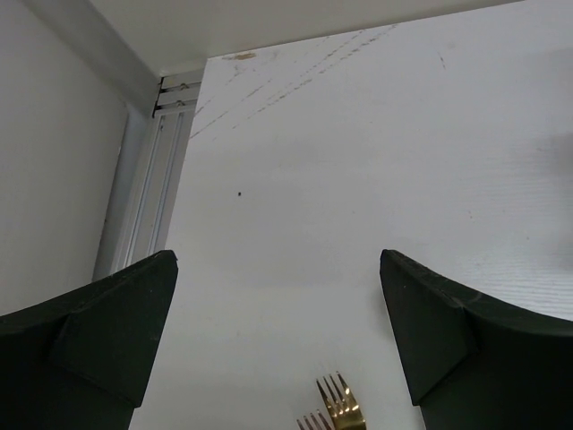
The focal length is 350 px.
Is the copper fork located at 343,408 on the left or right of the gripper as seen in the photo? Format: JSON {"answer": "right"}
